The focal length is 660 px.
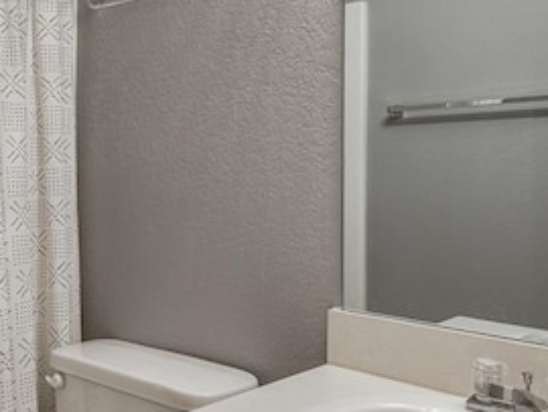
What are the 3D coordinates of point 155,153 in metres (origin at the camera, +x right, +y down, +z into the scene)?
(-0.28, -0.12, 1.52)

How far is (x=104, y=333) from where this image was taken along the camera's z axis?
164 cm

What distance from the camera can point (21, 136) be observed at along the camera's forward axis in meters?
1.46

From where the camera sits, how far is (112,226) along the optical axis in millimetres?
1615

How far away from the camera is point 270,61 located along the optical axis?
131 cm

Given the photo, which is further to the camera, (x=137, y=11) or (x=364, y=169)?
(x=137, y=11)

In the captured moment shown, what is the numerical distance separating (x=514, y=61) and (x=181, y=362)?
0.85m

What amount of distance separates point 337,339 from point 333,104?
1.39 ft

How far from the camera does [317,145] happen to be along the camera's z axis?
4.13ft

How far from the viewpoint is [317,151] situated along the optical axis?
1.26 metres

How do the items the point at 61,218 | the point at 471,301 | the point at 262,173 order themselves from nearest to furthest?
the point at 471,301
the point at 262,173
the point at 61,218

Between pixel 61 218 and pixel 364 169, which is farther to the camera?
pixel 61 218

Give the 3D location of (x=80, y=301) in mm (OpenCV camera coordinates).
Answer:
(-496, 244, 1645)

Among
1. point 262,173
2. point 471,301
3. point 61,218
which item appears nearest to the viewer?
point 471,301

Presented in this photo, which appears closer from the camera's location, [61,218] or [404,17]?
[404,17]

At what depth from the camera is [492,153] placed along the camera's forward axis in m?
1.11

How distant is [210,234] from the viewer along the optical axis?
1.42m

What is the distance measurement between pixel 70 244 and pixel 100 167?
210mm

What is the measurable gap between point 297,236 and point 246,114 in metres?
0.27

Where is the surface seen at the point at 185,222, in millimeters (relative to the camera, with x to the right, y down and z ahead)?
(-199, 36, 1463)

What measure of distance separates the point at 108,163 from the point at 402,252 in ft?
2.57

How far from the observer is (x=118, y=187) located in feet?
5.24

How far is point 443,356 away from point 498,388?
15cm
